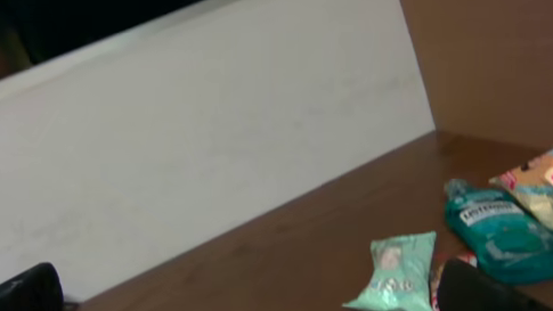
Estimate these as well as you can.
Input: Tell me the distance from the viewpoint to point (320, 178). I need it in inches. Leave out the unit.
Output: 27.8
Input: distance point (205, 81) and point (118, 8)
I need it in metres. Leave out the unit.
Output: 0.247
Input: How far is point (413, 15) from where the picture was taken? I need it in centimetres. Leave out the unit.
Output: 68.8
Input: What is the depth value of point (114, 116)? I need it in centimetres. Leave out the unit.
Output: 56.9
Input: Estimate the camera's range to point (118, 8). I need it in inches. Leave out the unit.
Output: 26.6
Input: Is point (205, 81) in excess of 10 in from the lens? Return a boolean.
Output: true
